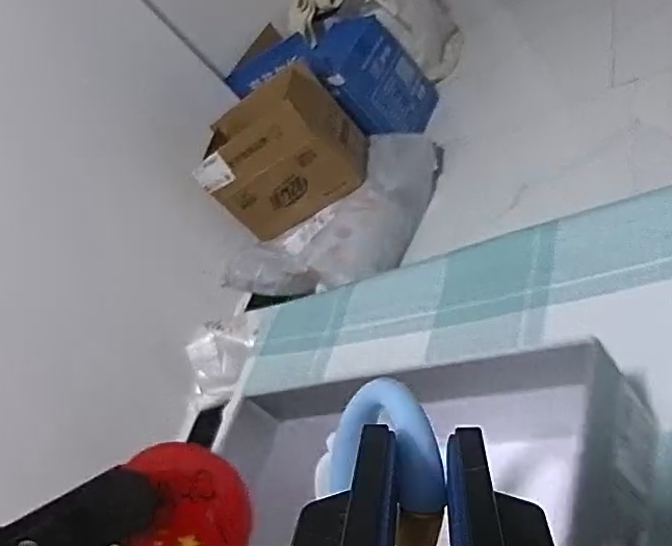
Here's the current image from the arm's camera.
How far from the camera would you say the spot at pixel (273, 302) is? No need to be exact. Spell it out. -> one hundred twenty-seven centimetres
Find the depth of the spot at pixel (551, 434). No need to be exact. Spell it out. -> twenty-four centimetres
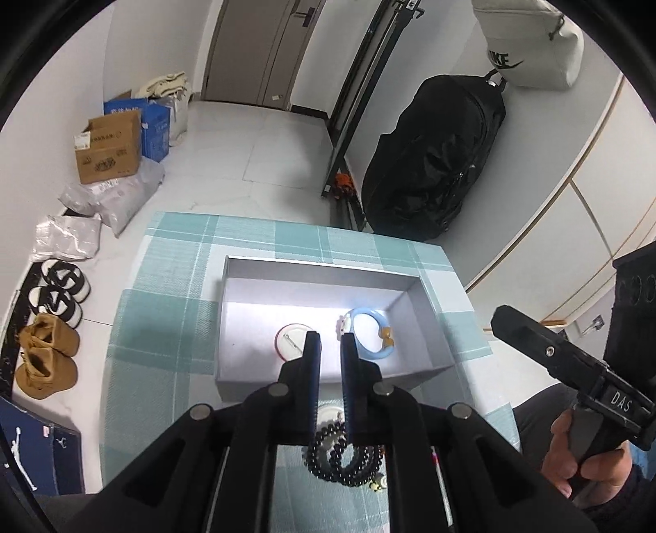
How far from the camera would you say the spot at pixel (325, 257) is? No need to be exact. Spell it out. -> thirty-one centimetres
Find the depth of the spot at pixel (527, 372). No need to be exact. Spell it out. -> eighty-eight centimetres
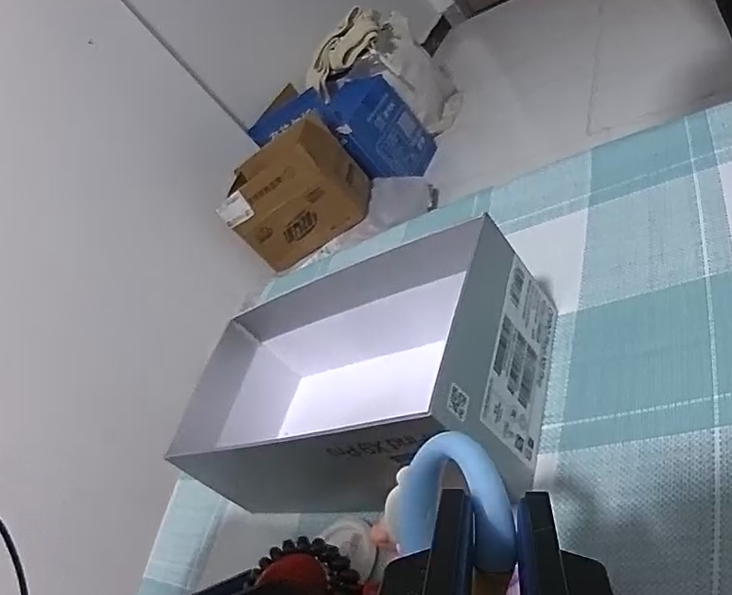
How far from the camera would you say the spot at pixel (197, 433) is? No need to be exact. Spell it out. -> thirty-one centimetres
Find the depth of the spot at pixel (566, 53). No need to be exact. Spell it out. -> one hundred fifty-three centimetres
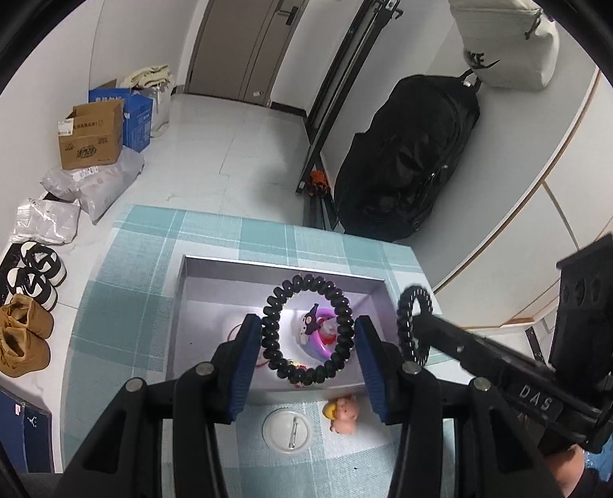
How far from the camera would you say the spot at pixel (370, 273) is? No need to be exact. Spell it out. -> thirty-two centimetres
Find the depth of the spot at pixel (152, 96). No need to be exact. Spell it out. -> ninety centimetres
